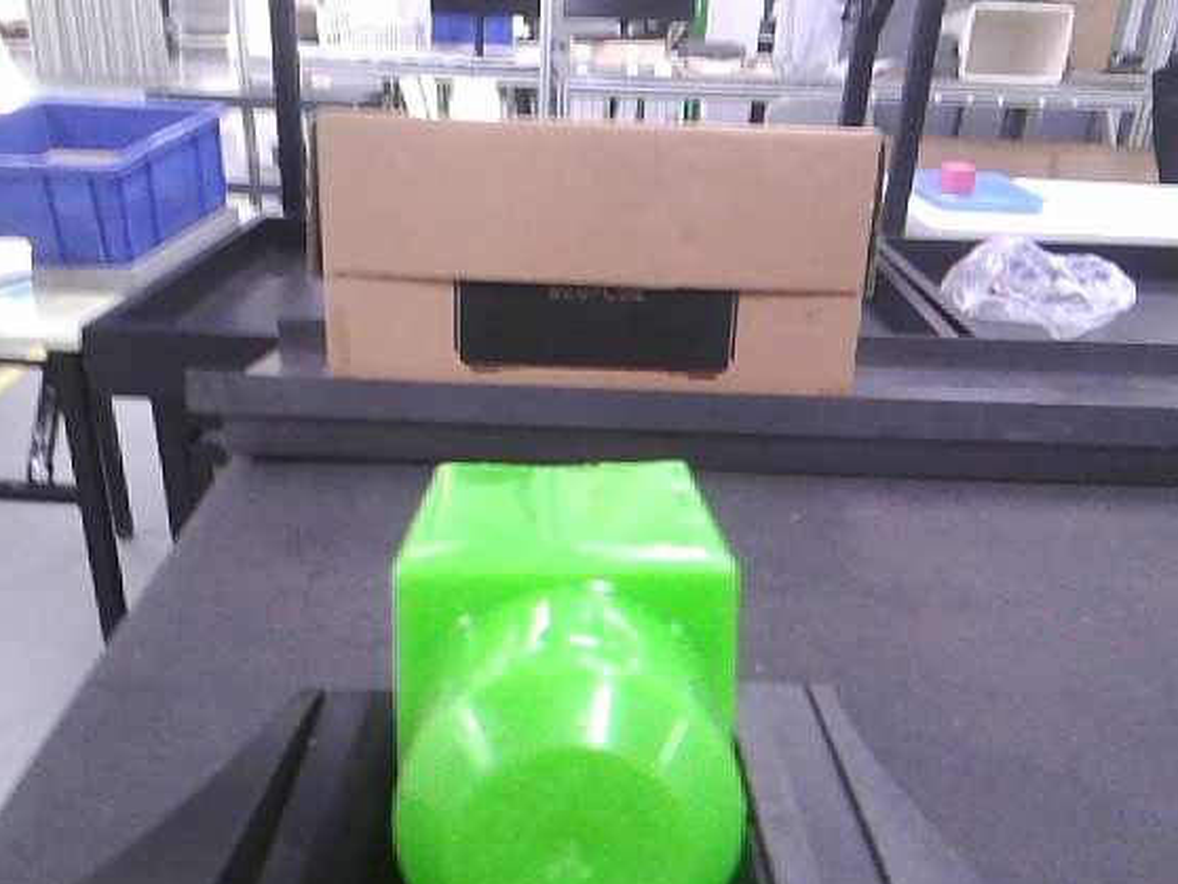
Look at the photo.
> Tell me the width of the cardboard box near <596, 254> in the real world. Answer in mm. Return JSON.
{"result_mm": 217}
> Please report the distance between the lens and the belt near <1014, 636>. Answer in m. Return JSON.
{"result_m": 0.72}
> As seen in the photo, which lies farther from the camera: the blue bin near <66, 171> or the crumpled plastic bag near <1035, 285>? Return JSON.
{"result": "crumpled plastic bag"}
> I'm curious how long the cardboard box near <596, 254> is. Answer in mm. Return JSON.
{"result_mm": 451}
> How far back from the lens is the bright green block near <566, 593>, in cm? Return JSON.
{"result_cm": 10}
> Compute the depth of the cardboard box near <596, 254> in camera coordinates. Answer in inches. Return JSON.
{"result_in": 34}
